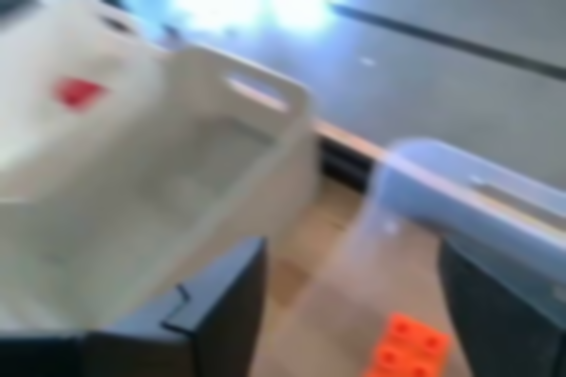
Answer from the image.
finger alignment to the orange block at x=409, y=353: right 3 centimeters, down 9 centimeters
